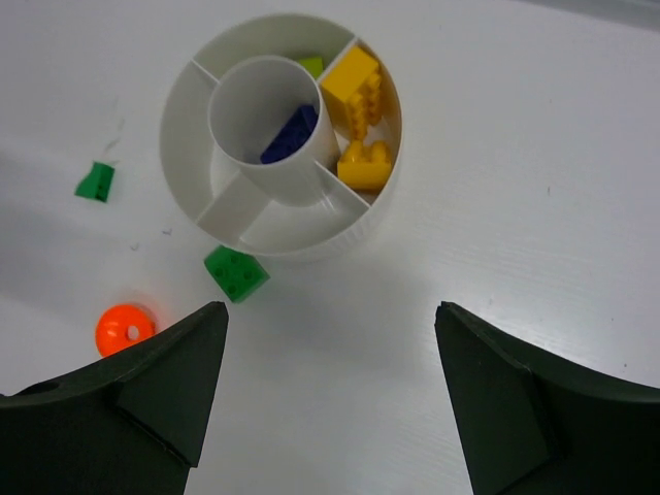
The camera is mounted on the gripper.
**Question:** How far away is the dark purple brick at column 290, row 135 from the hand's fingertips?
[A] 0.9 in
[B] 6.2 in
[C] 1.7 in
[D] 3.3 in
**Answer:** [B] 6.2 in

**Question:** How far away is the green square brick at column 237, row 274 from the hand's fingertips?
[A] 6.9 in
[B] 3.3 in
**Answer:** [A] 6.9 in

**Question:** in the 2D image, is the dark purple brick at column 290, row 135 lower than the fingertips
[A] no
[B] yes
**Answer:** [A] no

